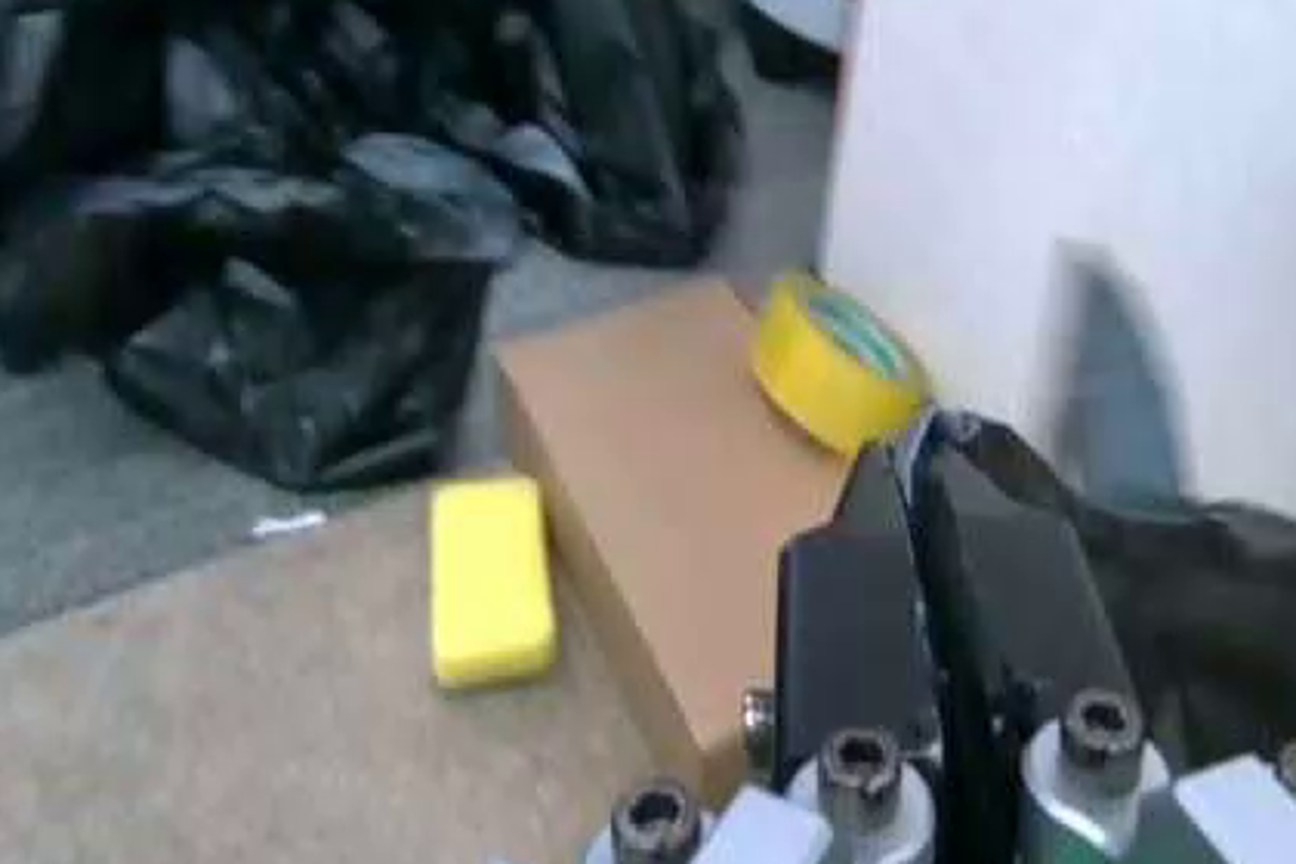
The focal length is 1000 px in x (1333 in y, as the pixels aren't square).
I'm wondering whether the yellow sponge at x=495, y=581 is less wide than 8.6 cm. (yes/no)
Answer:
yes
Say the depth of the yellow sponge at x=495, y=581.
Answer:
~0.564 m
